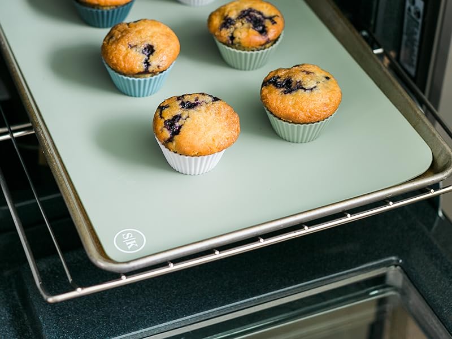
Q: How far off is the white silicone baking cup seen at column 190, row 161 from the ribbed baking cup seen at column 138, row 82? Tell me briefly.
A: About 0.113 m.
